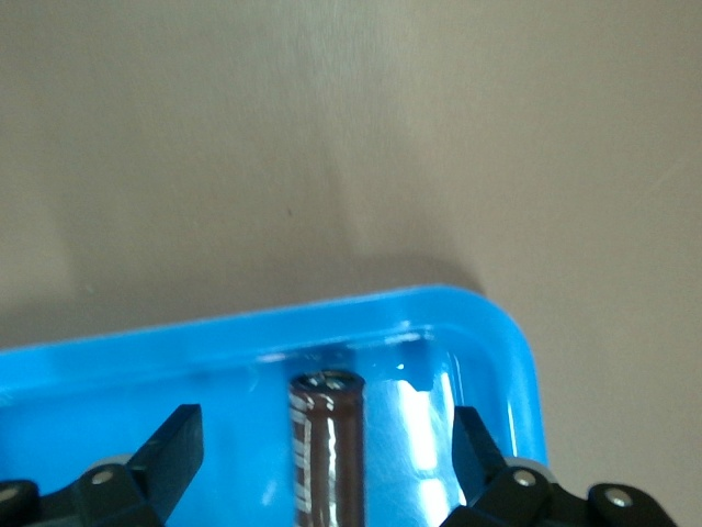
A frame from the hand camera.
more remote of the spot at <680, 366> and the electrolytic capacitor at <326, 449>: the spot at <680, 366>
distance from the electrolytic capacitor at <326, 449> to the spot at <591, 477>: 12.2 cm
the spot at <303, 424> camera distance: 15.4 cm
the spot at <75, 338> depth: 17.7 cm
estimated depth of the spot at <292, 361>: 17.8 cm
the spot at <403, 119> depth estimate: 17.5 cm
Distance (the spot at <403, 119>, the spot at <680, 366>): 16.0 cm
